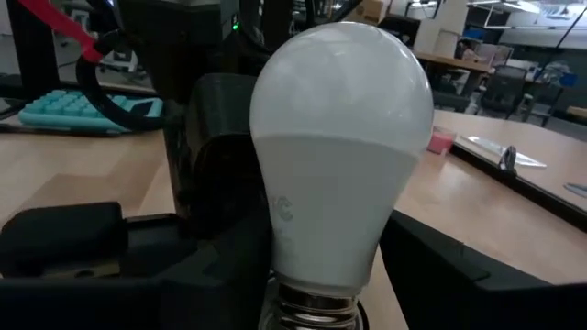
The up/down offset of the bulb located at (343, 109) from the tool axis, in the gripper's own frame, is 44 mm up.
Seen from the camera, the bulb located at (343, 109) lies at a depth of 70 mm.
